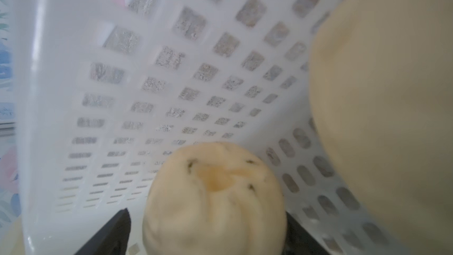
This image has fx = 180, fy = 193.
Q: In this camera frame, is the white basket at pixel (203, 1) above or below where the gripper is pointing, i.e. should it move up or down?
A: Up.
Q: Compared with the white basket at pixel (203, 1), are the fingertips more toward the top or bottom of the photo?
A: Bottom.
